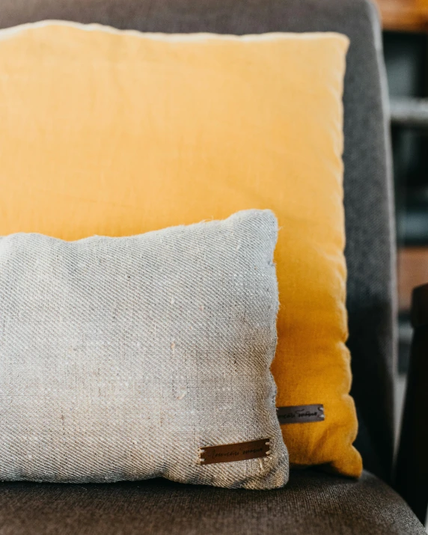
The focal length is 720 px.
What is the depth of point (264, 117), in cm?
83.2
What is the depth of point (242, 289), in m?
0.67
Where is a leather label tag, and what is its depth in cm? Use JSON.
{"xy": [234, 452], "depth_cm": 65.4}
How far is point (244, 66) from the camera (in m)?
0.85
